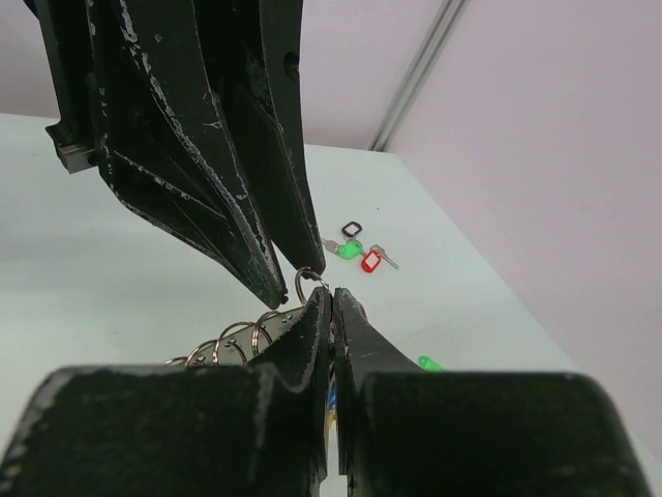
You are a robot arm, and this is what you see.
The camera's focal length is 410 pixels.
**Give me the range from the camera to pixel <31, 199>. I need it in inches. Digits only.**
17.2

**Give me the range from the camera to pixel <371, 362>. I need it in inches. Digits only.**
3.2

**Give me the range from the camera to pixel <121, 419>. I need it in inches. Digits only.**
1.3

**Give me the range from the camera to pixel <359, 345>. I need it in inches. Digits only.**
3.6

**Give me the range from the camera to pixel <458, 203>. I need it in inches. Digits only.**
30.3

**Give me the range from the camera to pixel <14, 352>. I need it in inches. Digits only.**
12.8

